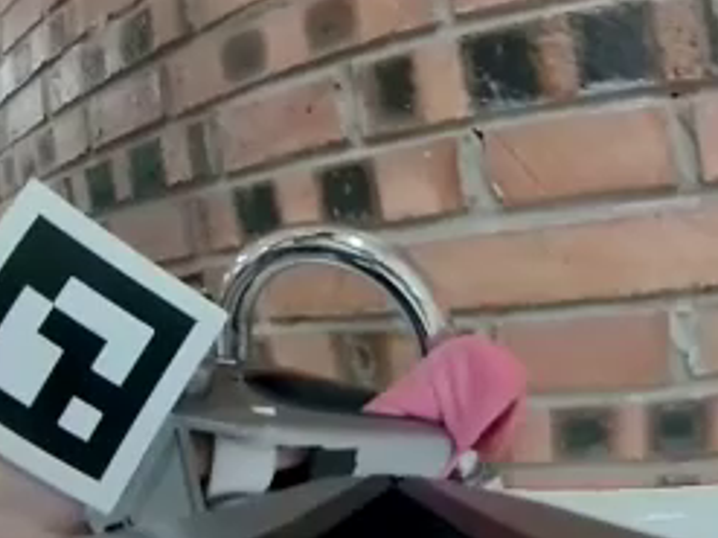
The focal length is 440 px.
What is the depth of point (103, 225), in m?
0.402
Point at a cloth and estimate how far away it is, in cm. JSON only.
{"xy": [466, 388], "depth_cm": 18.9}
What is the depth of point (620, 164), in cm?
23.5
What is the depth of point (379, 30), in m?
0.266
